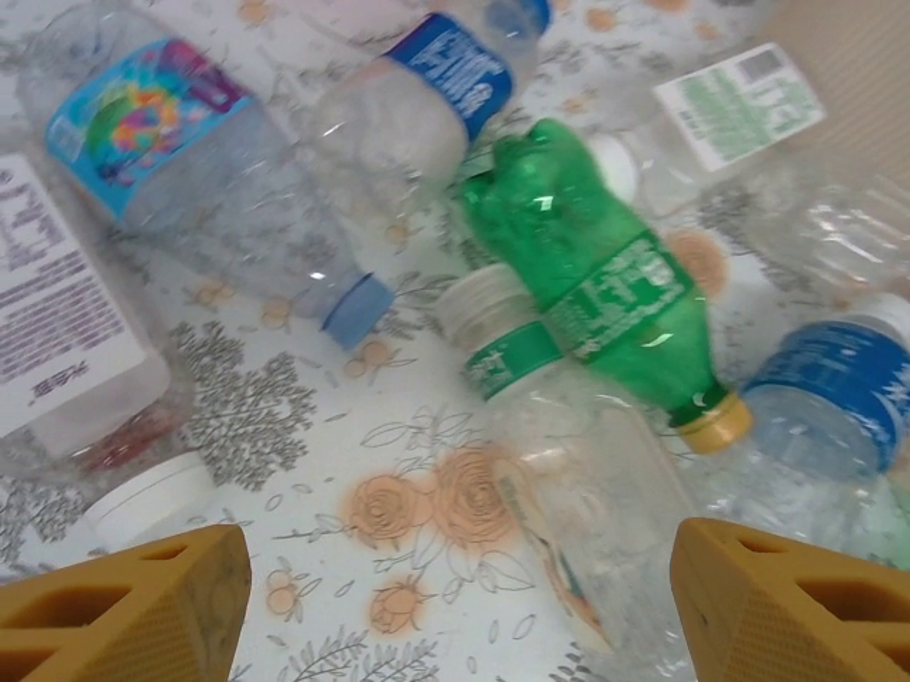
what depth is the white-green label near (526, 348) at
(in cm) 22.4
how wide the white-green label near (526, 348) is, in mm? 18
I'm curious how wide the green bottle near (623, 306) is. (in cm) 5.6
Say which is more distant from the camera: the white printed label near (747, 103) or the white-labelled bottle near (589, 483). white printed label
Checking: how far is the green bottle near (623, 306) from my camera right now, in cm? 22.2
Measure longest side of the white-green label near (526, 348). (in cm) 3.7
